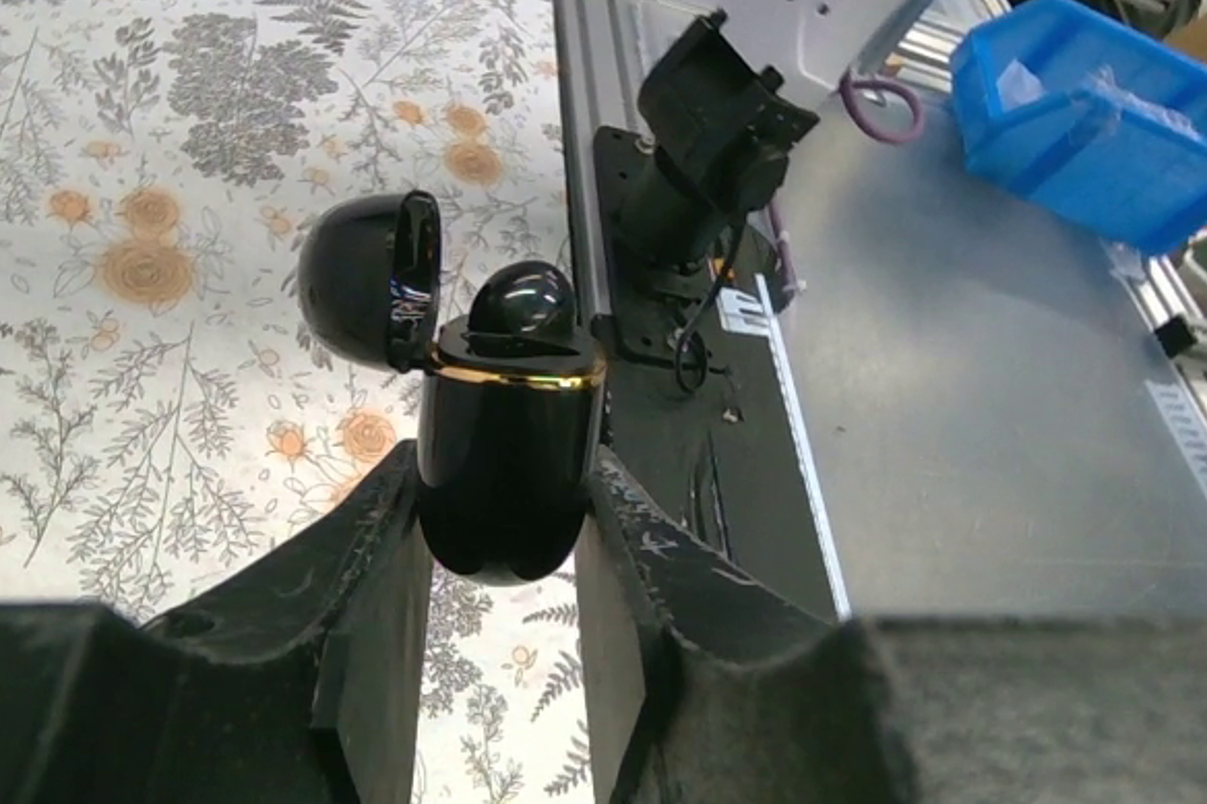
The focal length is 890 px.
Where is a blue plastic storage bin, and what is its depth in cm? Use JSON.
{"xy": [1086, 149], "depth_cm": 71.8}
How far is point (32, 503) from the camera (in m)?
0.365
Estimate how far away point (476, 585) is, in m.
0.408
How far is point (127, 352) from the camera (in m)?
0.419
